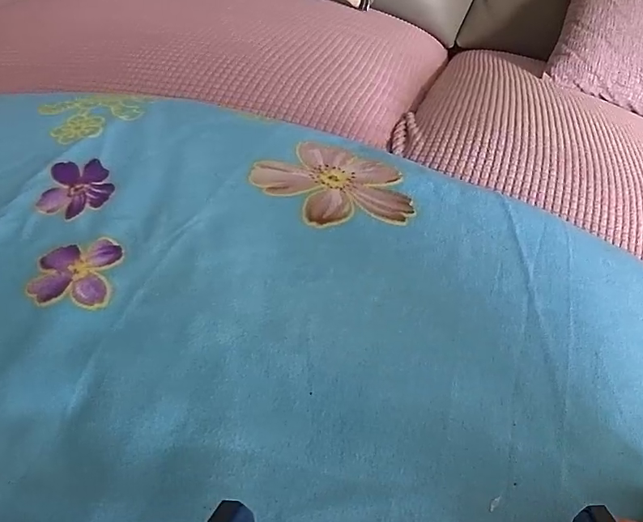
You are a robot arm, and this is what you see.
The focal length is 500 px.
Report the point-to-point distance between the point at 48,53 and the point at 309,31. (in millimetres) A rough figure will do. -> 278
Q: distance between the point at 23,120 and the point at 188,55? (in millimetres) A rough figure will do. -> 180
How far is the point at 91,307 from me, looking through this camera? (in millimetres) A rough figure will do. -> 181
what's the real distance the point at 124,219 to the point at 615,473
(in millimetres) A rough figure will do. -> 241
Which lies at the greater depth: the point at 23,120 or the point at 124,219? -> point at 23,120
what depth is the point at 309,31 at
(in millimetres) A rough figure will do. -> 518
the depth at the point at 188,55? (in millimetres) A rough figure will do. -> 421
